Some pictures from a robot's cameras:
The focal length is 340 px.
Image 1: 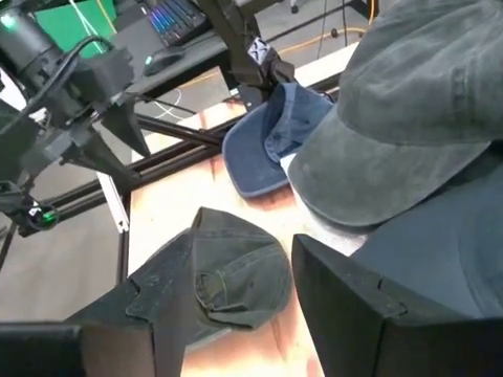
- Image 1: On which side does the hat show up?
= right
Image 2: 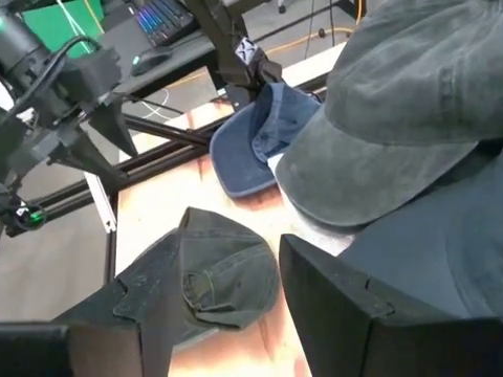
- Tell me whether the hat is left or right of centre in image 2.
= right
